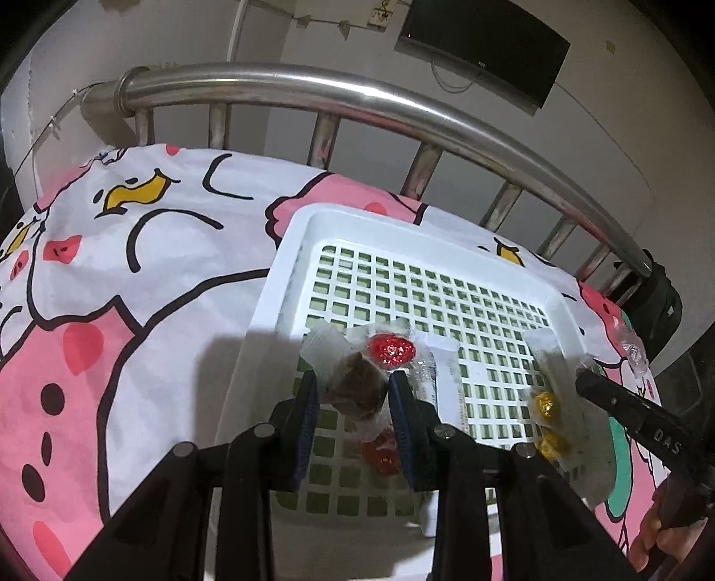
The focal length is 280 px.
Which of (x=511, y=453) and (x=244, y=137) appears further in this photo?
(x=244, y=137)

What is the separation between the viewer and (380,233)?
23.8 cm

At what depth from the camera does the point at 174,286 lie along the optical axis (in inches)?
6.65

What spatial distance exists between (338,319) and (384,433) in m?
0.09

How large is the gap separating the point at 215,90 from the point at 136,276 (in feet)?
0.80

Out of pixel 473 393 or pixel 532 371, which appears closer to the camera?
pixel 473 393

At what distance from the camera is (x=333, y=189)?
299 millimetres

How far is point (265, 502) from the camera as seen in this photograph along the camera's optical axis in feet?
0.17

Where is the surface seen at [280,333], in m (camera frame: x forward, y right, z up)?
(0.155, -0.042, -0.014)

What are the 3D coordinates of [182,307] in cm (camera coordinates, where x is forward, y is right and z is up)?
(16.1, -11.6, 0.1)

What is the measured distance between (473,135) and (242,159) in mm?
284

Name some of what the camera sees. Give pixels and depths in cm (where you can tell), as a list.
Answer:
- sheet (111,267)
- dark screen (486,45)
- white perforated basket (286,264): 17.2 cm
- steel bed rail (312,90): 23.4 cm

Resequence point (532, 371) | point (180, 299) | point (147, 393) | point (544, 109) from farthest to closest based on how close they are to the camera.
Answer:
point (544, 109)
point (532, 371)
point (180, 299)
point (147, 393)

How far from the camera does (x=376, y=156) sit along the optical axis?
1.22 m

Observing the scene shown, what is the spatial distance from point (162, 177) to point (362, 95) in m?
0.25

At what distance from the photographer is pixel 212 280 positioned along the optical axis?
0.596 feet

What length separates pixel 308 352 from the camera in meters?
0.14

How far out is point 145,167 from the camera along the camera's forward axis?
24.7 cm
